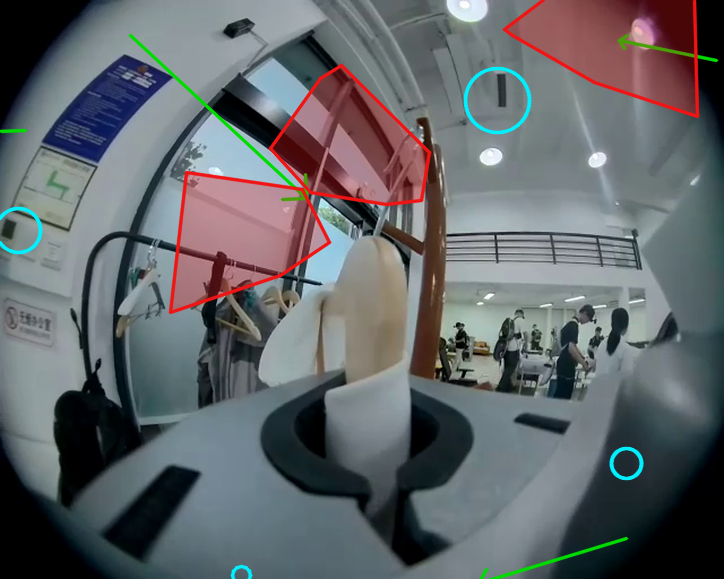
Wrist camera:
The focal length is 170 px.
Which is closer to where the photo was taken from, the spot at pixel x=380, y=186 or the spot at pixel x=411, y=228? The spot at pixel x=380, y=186
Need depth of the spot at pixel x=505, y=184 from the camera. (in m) 3.58 m
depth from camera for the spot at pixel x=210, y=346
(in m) 0.54 m
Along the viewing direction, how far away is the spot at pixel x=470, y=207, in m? 4.16 m
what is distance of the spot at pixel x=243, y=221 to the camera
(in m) 0.88 m
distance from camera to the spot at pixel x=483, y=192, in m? 4.04 m
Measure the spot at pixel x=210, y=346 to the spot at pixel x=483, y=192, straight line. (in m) 6.28 m
